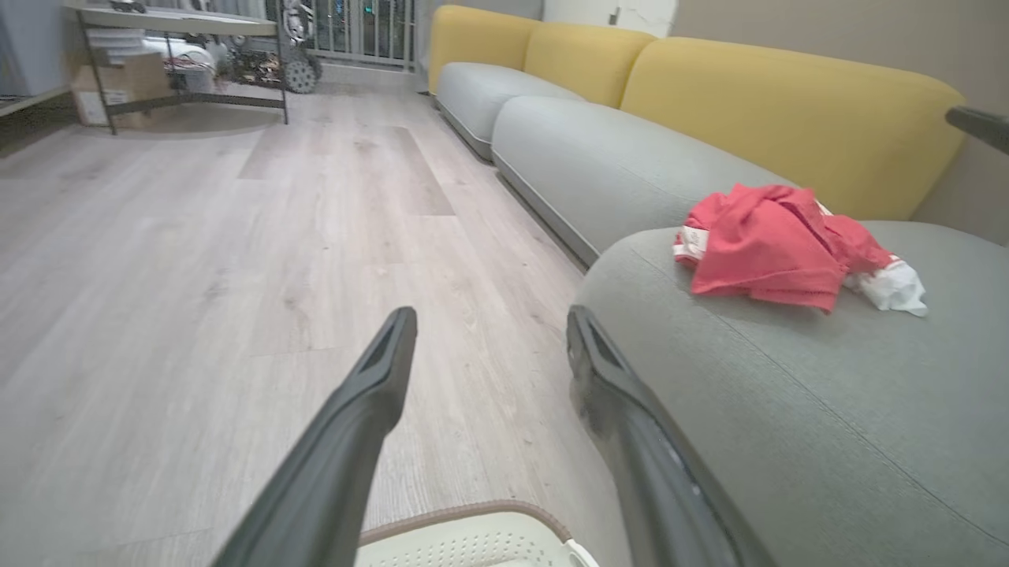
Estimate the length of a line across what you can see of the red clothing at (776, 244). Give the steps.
True size ≈ 22.0 cm
Endpoints: (708, 234), (890, 262)
Apparent size = √((890 - 708)² + (262 - 234)²) = 184 px
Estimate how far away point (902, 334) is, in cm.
42.0
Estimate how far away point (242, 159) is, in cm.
155.6
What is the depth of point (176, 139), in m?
1.625
